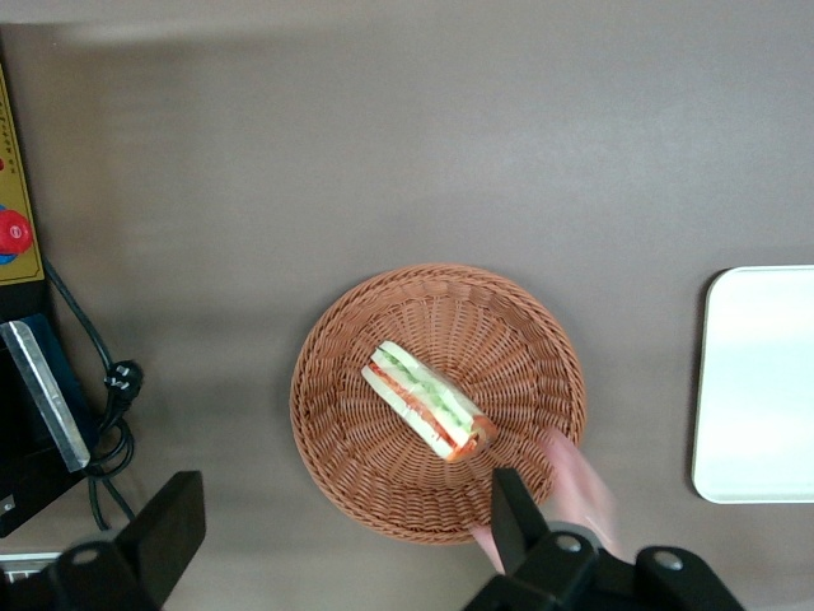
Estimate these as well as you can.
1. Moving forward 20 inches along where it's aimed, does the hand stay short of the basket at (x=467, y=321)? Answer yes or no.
no
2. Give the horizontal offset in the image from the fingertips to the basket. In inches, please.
2.9 inches to the right, more or less.
